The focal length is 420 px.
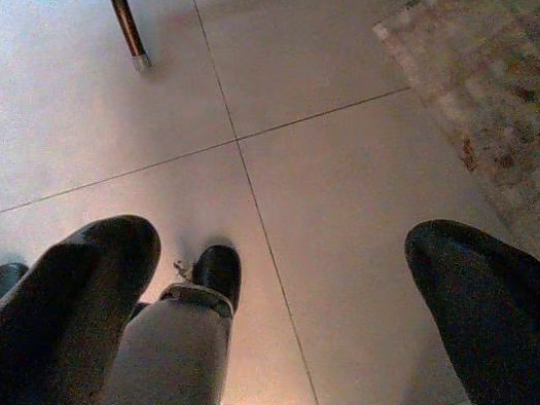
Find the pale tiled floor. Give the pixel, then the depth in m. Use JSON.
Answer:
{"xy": [41, 102], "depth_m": 0.608}

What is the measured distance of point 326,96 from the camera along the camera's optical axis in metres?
0.633

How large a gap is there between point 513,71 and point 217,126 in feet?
1.566

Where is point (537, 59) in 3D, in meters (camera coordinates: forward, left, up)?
(0.676, -0.424, 0.228)

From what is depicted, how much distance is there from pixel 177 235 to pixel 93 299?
0.562m

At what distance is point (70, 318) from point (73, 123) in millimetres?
625

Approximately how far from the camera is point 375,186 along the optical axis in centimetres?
63.8

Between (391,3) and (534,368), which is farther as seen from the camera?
(391,3)

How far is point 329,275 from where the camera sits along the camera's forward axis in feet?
2.061

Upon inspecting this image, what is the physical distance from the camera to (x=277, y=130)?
626 mm

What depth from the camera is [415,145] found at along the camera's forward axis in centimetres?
65.1

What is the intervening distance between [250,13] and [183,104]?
17.2 cm

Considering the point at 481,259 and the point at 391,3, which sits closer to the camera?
the point at 481,259

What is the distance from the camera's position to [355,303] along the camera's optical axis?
2.065 ft

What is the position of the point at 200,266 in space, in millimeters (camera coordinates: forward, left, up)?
(596, 101, -92)

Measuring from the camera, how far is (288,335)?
0.626 meters

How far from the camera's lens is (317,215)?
2.061ft

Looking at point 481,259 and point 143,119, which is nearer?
point 481,259
